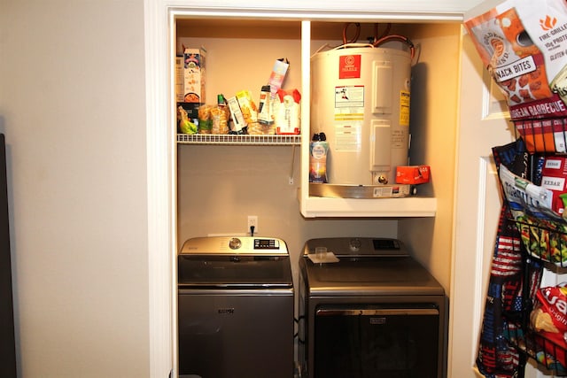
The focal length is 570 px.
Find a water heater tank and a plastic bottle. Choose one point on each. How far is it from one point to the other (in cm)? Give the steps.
Water heater tank: at (362, 111), depth ≈ 298.4 cm
Plastic bottle: at (318, 158), depth ≈ 301.8 cm
Gap across the image ≈ 33.4 cm
Depth gap = 301.8 - 298.4 = 3.4 cm
Distance = sqrt(gap across the image^2 + depth gap^2) = sqrt(33.4^2 + 3.4^2) = 33.6 cm
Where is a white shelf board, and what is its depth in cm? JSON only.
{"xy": [368, 206], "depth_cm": 301.5}
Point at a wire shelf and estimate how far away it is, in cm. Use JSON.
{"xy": [239, 139], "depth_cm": 327.7}
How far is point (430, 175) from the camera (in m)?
3.188
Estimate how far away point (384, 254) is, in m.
3.592
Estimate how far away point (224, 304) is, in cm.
309.7
